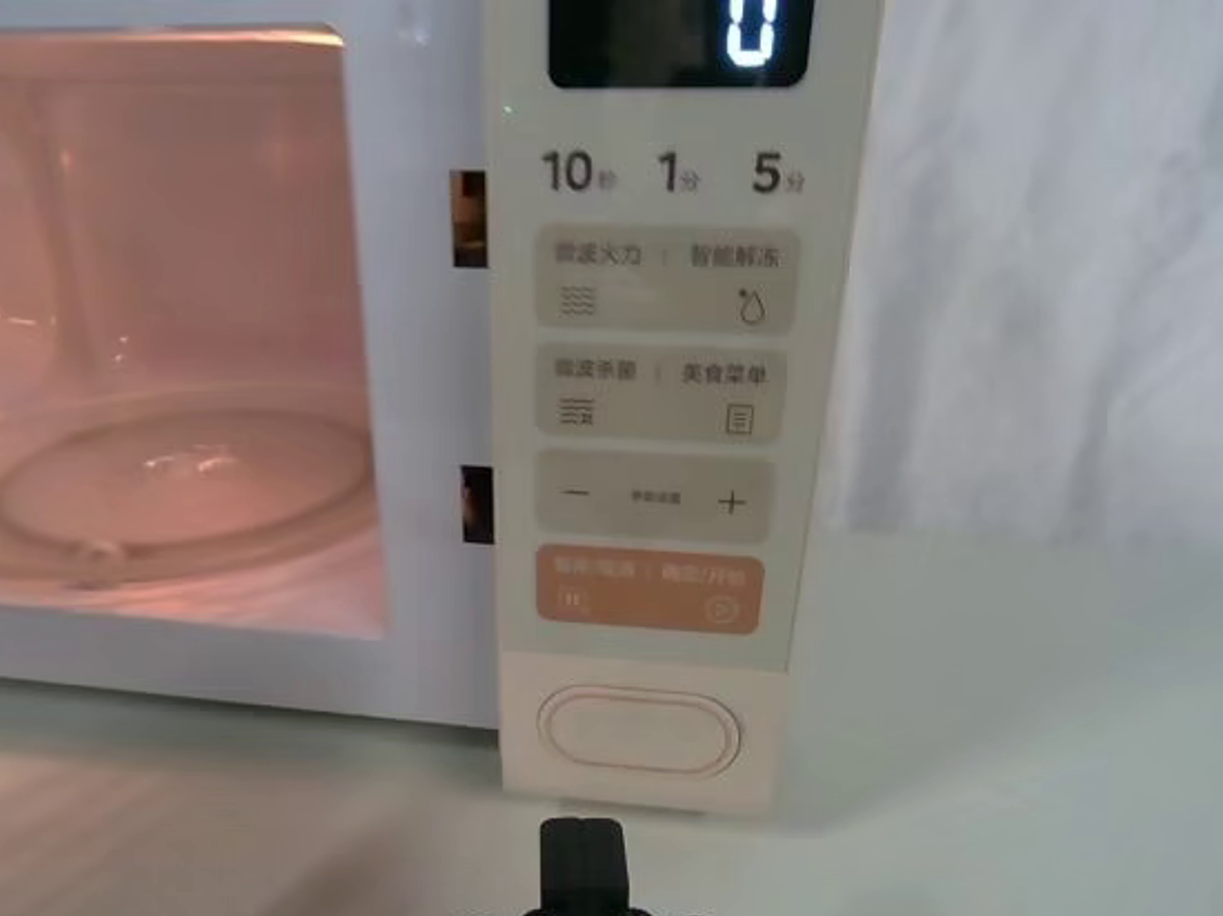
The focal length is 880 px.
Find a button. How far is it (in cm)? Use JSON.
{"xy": [639, 730], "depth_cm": 25.0}
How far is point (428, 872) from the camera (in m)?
0.256
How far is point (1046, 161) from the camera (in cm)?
44.6
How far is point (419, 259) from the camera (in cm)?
20.4
